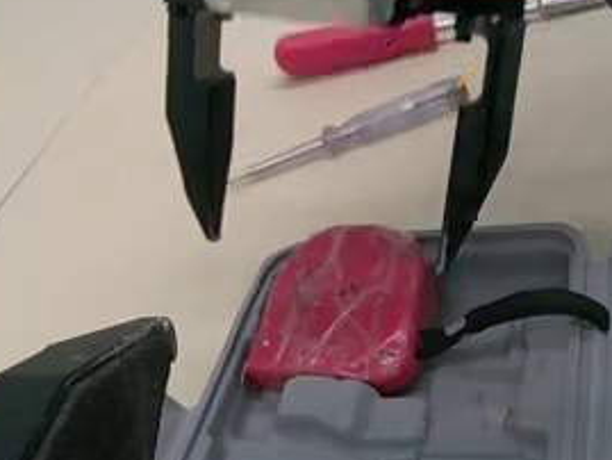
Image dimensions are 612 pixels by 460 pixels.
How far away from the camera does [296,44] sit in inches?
18.96

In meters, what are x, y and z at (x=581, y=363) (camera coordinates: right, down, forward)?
(0.080, 0.038, 0.249)

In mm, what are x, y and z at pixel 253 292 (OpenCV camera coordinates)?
(-18, 23, 326)

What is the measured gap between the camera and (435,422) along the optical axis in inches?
10.44

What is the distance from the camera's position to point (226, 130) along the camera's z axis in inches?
10.65

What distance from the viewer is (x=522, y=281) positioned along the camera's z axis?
11.66 inches

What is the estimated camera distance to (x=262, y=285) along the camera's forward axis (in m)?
0.33

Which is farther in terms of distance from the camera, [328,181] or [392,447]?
[328,181]

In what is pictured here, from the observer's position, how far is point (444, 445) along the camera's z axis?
0.26 meters

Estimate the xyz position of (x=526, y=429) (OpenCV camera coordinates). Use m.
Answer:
(0.062, 0.056, 0.243)

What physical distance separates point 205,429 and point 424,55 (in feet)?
0.85

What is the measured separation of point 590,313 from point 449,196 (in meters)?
0.05

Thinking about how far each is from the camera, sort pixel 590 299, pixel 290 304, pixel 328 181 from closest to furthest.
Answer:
pixel 590 299 < pixel 290 304 < pixel 328 181

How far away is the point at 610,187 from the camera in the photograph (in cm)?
33.1

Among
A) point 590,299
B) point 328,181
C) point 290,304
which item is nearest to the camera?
point 590,299

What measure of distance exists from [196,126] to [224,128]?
10 millimetres

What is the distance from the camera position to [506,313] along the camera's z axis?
0.26m

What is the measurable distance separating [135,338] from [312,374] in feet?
0.65

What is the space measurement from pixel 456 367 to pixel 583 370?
44 mm

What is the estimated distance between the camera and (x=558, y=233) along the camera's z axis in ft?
0.95

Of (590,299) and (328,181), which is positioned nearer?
(590,299)
